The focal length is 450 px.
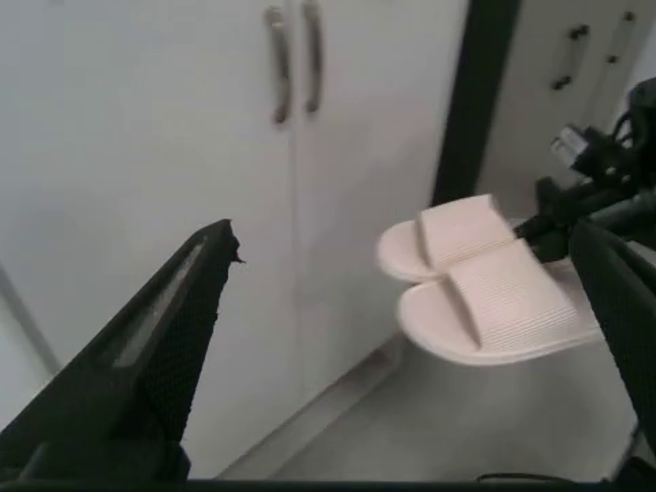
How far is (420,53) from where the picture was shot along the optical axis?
1.349ft

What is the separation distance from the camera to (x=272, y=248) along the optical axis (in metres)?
0.369

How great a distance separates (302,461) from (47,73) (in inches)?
25.46

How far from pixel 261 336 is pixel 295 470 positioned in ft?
1.246

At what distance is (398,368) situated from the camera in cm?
84.0

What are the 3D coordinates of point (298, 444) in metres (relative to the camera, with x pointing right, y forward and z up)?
(-0.039, 0.598, -0.267)

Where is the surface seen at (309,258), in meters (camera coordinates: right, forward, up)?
(-0.017, 0.412, -0.012)

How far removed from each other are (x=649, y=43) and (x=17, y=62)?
1.330 metres

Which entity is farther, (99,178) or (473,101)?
(473,101)

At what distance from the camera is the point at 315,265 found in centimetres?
42.4

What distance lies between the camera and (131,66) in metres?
0.230

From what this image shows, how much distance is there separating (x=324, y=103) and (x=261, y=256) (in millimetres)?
129

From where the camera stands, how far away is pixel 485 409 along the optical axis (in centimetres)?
78.1

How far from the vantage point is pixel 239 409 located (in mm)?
443

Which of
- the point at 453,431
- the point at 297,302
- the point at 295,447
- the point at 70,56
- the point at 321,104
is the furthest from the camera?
the point at 453,431

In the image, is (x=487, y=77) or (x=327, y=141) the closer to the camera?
(x=327, y=141)

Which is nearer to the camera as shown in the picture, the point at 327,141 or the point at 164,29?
the point at 164,29

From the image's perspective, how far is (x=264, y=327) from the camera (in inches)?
16.06

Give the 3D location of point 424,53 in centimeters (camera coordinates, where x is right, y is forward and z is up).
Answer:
(9.1, 41.6, 18.2)

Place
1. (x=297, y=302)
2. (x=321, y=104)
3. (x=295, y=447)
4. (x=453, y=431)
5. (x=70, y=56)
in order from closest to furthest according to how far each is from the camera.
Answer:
1. (x=70, y=56)
2. (x=321, y=104)
3. (x=297, y=302)
4. (x=295, y=447)
5. (x=453, y=431)

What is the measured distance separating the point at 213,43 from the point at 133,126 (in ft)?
0.215

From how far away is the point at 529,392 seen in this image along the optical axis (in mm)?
811

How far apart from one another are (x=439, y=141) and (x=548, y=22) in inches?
16.78
